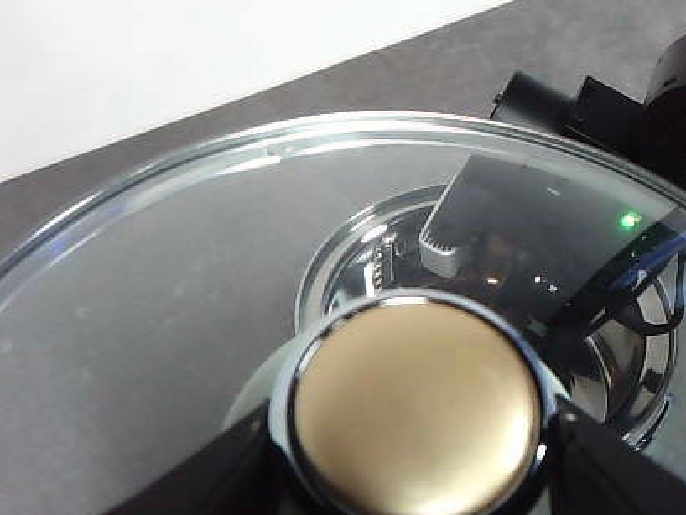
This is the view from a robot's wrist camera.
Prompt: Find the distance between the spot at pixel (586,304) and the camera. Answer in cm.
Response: 27.0 cm

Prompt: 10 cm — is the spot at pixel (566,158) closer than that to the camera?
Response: no

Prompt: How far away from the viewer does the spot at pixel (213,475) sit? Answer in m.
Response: 0.101 m

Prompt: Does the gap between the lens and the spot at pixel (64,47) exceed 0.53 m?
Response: yes

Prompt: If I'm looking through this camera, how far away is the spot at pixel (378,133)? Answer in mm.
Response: 227 mm

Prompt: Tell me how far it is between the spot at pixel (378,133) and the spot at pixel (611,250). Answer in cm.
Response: 8.9 cm

